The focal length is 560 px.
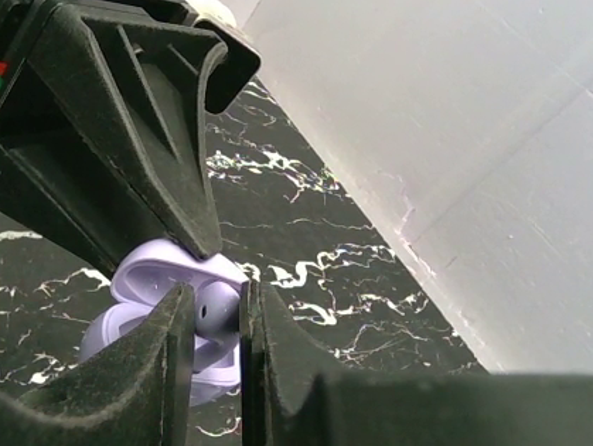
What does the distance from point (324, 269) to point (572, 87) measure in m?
0.293

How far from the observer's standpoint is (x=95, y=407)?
0.063 m

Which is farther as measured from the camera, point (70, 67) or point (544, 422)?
point (70, 67)

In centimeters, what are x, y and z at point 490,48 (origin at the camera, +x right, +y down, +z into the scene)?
(19.9, -18.0, 59.4)

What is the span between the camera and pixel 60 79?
15.5 cm

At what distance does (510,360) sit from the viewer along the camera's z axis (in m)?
0.566

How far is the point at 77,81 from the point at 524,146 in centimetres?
50.8

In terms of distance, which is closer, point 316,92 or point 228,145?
point 228,145

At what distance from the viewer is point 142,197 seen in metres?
0.155

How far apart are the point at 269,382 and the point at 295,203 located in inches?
18.75

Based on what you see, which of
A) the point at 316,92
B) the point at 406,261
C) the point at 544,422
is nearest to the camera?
the point at 544,422

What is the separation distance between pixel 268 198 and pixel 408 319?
0.563ft

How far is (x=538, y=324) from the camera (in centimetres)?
55.5

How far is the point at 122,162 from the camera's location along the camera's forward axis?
0.155 meters

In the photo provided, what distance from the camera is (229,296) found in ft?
0.525

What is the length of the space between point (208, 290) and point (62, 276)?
0.618 ft

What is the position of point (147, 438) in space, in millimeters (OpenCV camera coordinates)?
(-20, 29, 72)

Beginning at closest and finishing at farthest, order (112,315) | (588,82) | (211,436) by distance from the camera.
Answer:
1. (112,315)
2. (211,436)
3. (588,82)

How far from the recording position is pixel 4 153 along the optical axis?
0.168 metres

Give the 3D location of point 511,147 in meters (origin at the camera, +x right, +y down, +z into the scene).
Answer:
(0.215, -0.075, 0.579)

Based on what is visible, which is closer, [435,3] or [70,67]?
[70,67]

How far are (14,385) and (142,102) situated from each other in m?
0.161

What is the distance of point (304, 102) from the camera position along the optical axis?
0.730 m
